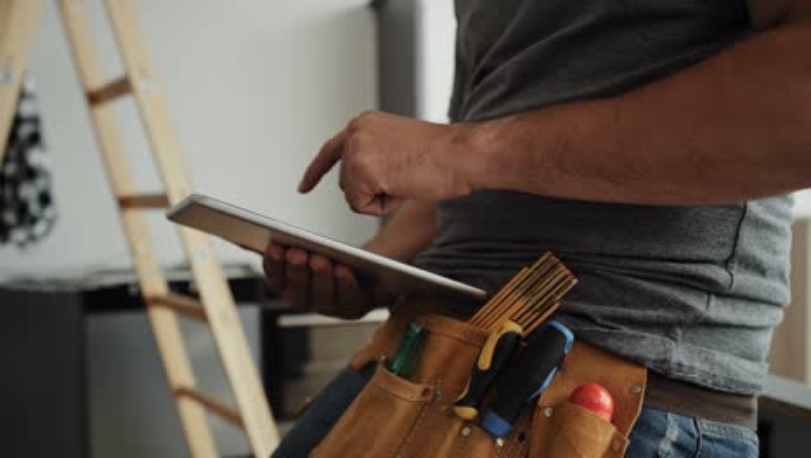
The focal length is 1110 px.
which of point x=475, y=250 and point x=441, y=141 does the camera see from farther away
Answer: Point x=475, y=250 is more distant.
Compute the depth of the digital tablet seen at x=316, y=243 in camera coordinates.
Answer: Looks like 32.3 inches.
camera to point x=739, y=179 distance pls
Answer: Close to 26.6 inches.
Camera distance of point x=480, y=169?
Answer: Point x=480, y=169 sits about 29.2 inches away.
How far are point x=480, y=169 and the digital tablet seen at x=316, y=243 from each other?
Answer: 5.9 inches or so.
